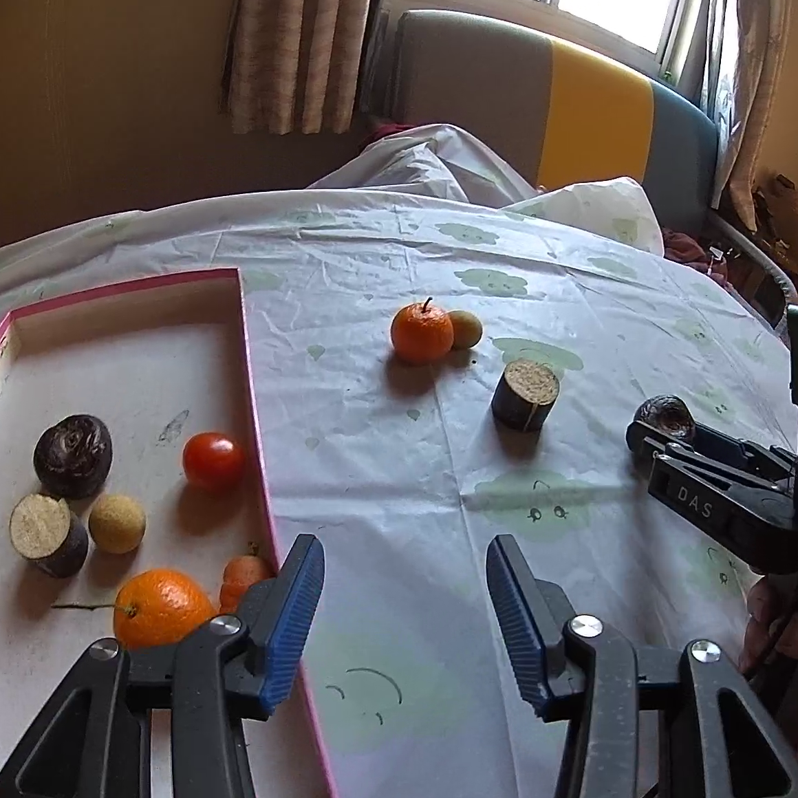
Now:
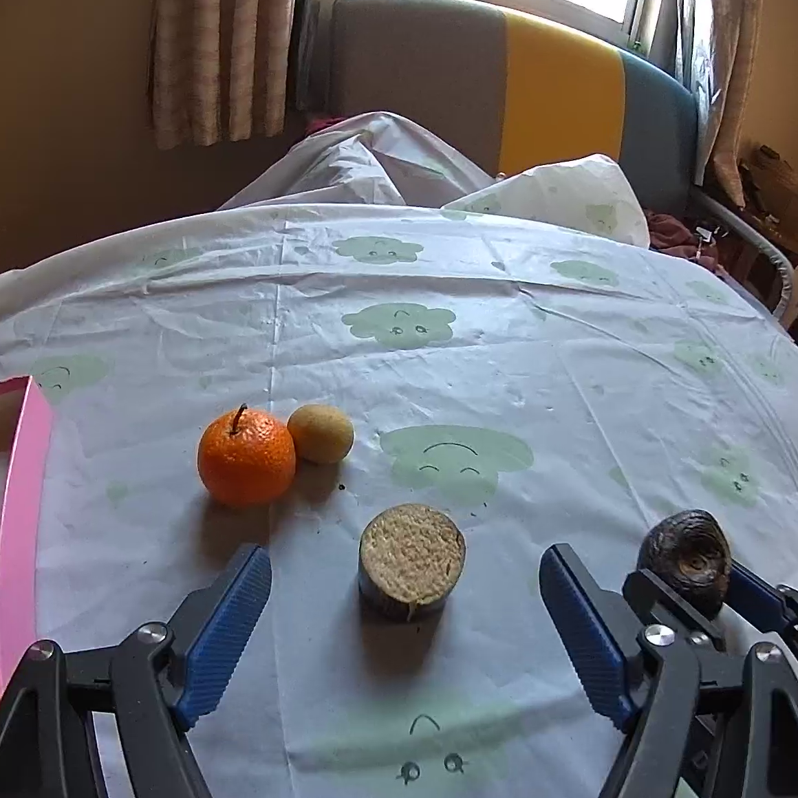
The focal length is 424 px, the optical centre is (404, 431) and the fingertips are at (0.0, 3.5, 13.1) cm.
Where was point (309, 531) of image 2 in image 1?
[458, 381]
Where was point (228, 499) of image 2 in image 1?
[413, 354]
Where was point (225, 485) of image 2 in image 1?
[413, 343]
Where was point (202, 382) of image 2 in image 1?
[366, 297]
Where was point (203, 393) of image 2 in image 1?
[368, 303]
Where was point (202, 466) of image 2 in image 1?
[396, 331]
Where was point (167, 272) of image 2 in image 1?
[311, 225]
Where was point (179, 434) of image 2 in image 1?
[355, 324]
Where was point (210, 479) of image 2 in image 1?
[400, 340]
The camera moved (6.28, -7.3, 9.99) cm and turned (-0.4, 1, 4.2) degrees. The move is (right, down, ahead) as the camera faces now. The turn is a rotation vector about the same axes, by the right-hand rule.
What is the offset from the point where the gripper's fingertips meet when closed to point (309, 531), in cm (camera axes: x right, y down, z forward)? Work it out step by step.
In image 1: (458, 381)
Lens distortion: small
Without the rotation = (458, 381) rotated by (0.4, -1, -4.2) degrees = (447, 375)
Shift in y = 375 - 531 = -156 px
Pixels from centre = 375 - 431 = -56 px
Depth = (focal length · move down - pixels from centre · move ahead) / shift = (424 · (-7.3) - (-56) · 9.99) / (-156) = (-3095.2 - (-559.44)) / (-156) = -2535.76 / (-156) = 16.3 cm
Right of the camera ≈ -3.8 cm
Down from the camera ≈ 4.0 cm
Offset = (right, down, depth) - fingertips = (-3.8, 4.0, 16.3) - (0.0, 3.5, 13.1) = (-3.8, 0.5, 3.2) cm
Would the fingertips close on that exact spot? no
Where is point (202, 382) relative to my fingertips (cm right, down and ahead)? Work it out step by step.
In image 1: (366, 297)
Lens distortion: too large to triangulate
Depth by eye ≈ 19.7 cm
Right of the camera ≈ -10.2 cm
Down from the camera ≈ -2.5 cm
Offset = (right, down, depth) - fingertips = (-10.2, -2.5, 19.7) - (0.0, 3.5, 13.1) = (-10.2, -6.0, 6.6) cm
Would the fingertips close on that exact spot? no
